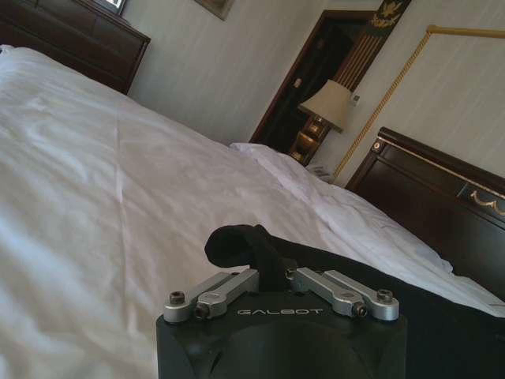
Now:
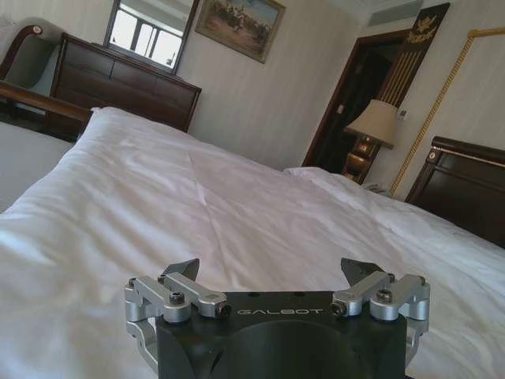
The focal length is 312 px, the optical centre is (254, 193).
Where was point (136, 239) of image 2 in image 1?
[4, 265]
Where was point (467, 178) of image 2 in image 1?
[404, 172]
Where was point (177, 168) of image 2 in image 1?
[96, 146]
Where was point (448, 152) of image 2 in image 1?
[391, 145]
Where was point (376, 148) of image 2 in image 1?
[326, 130]
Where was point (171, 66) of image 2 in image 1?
[117, 5]
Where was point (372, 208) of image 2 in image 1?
[313, 198]
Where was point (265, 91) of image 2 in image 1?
[222, 52]
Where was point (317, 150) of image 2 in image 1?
[269, 123]
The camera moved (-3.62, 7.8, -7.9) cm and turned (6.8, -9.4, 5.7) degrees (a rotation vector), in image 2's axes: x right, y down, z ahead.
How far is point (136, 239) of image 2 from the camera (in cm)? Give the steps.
In image 1: (4, 265)
Lens distortion: small
With the camera's turn undone = (4, 265) rotated by (-6.8, 9.4, -5.7) degrees = (81, 316)
Parallax in y = 316 - 239 = 77 px
Pixels from centre = 316 - 193 = 123 px
Depth = (focal length * move down - pixels from centre * move ahead) / parallax = (312 * 7.8 - 123 * (-7.9)) / 77 = (2433.6 - (-971.7)) / 77 = 3405.3 / 77 = 44.2 cm
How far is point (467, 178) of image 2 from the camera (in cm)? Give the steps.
In image 1: (404, 172)
Lens distortion: small
With the camera's turn undone = (404, 172) rotated by (-6.8, 9.4, -5.7) degrees = (471, 190)
Parallax in y = 190 - 178 = 12 px
Pixels from centre = 190 - 193 = -3 px
Depth = (focal length * move down - pixels from centre * move ahead) / parallax = (312 * 7.8 - (-3) * (-7.9)) / 12 = (2433.6 - 23.7) / 12 = 2409.9 / 12 = 200.8 cm
